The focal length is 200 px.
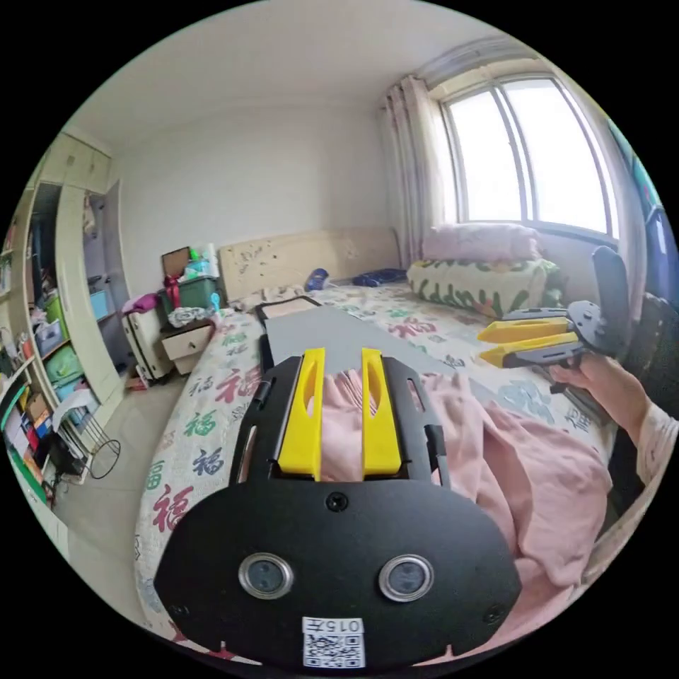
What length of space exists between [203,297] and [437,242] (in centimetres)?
207.3

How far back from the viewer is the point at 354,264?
2.333 m

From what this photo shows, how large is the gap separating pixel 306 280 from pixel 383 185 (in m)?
1.660

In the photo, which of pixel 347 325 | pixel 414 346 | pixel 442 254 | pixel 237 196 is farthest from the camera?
pixel 237 196

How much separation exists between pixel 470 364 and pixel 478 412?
1.007 feet

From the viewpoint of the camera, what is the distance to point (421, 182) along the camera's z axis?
5.127 feet

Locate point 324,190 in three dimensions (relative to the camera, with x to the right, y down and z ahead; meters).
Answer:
(-0.223, -1.819, 1.907)

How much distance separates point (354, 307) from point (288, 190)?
1687mm

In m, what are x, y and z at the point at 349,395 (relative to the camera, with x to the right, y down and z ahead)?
(0.016, 0.126, 0.490)

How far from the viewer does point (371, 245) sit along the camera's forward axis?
2341 millimetres

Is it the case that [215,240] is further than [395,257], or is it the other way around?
[395,257]

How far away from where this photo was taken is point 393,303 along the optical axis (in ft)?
4.440

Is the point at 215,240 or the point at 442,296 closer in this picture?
the point at 442,296

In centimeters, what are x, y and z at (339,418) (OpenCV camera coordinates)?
(-0.8, 16.0, 42.2)

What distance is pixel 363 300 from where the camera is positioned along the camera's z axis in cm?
148.6

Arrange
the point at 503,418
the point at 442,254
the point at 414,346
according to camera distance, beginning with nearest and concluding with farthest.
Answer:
the point at 503,418 → the point at 414,346 → the point at 442,254

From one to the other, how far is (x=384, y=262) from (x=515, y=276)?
1908mm

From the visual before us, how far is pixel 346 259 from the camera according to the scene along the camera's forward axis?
2.280 m

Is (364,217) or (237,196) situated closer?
(237,196)

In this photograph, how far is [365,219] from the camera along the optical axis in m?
2.204

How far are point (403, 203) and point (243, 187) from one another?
1.826 meters

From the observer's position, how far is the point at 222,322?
4.768ft

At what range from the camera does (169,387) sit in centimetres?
147.3
